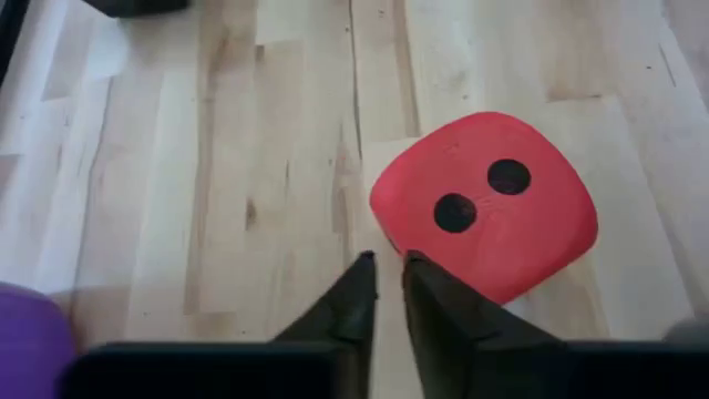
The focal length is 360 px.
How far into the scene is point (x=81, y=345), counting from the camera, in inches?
approximately 9.9 in
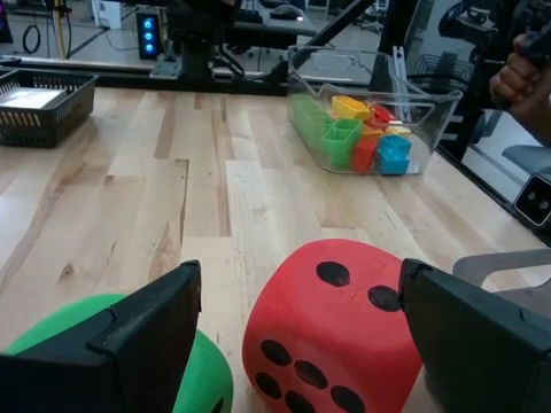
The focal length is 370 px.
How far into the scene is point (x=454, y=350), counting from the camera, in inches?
approximately 3.2 in
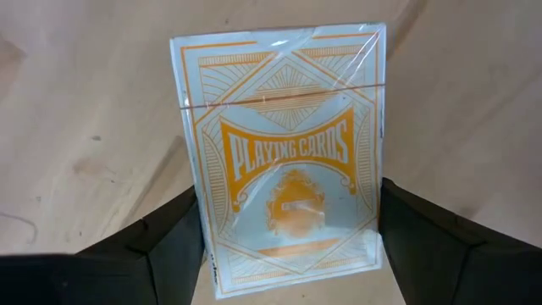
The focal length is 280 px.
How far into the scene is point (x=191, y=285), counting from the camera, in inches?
approximately 3.4 in
